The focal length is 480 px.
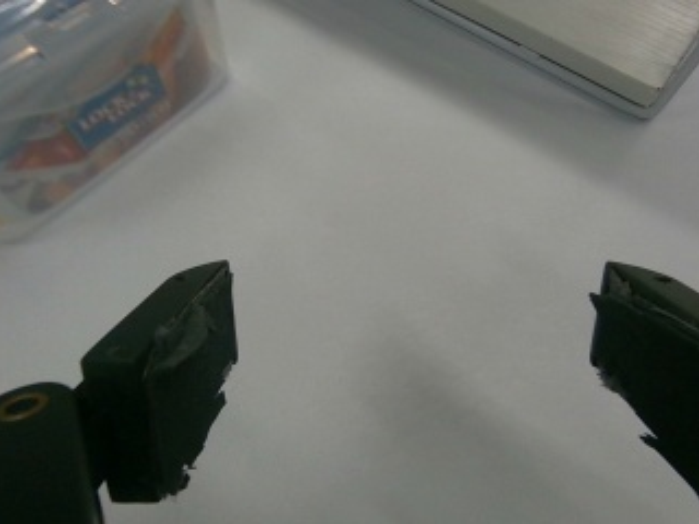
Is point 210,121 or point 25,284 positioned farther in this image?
point 210,121

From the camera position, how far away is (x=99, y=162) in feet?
0.600

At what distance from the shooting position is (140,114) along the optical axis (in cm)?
19.2

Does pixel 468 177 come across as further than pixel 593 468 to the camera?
Yes

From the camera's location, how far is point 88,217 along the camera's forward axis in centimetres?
17.2

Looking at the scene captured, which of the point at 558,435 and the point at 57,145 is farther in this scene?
the point at 57,145

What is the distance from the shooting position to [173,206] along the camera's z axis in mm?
174

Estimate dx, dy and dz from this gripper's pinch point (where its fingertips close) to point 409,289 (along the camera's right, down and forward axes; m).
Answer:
(0.006, 0.003, 0.047)

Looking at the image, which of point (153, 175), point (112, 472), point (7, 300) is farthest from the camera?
point (153, 175)

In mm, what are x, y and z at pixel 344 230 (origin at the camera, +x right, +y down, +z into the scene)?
(-2, -11, 169)

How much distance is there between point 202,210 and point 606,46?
0.590ft

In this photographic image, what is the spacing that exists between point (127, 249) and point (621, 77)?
0.202 meters

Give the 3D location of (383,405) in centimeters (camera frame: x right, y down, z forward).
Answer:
(1.0, 4.3, 14.1)

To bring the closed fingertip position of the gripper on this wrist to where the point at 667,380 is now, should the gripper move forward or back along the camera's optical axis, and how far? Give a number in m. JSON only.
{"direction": "back", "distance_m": 0.038}

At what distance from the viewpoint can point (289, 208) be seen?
17.4 centimetres

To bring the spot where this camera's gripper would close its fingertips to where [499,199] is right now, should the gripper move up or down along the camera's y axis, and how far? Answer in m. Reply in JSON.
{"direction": "up", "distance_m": 0.030}

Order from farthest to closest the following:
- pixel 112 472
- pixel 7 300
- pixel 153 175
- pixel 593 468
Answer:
pixel 153 175 → pixel 7 300 → pixel 593 468 → pixel 112 472

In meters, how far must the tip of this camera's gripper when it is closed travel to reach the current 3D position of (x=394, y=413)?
0.048

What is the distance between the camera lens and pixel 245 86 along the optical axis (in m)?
0.201

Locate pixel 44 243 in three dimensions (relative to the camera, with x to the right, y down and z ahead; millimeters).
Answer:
(-104, -6, 167)

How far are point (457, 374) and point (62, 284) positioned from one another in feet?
0.431

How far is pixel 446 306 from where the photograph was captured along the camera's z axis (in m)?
0.155

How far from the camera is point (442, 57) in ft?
0.686

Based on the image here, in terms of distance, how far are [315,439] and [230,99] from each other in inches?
5.46

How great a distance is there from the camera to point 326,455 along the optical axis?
0.135 meters

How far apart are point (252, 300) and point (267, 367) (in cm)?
2.3

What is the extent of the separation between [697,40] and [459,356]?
0.487ft
